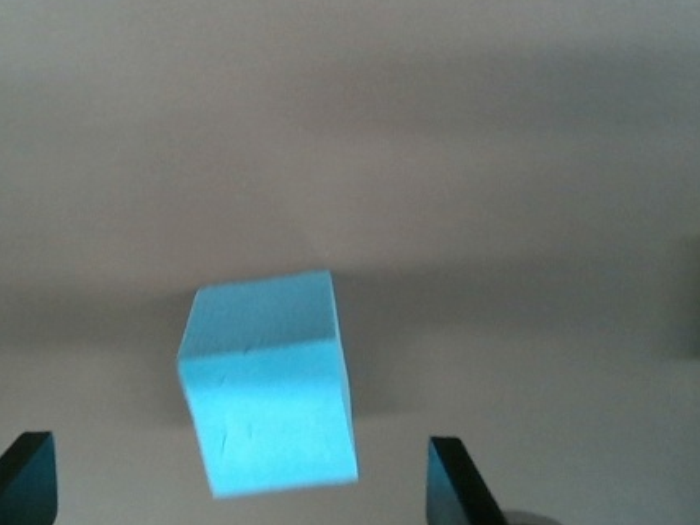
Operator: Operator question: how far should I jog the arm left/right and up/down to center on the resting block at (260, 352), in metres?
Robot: right: 0.002 metres, up: 0.006 metres
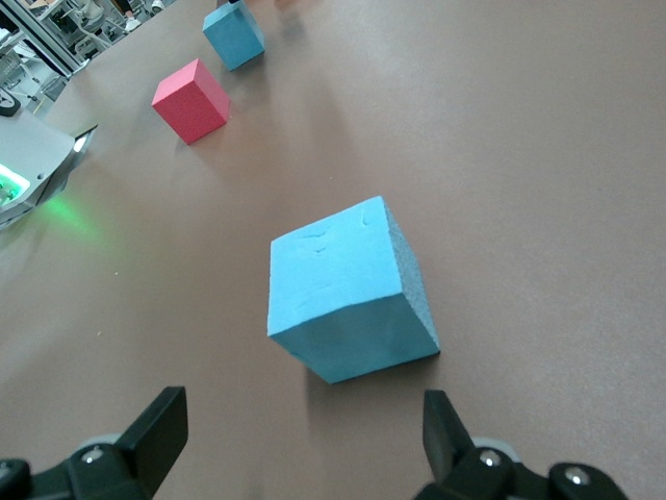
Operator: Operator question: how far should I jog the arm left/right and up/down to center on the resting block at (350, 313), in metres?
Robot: right: 0.017 metres, up: 0.033 metres
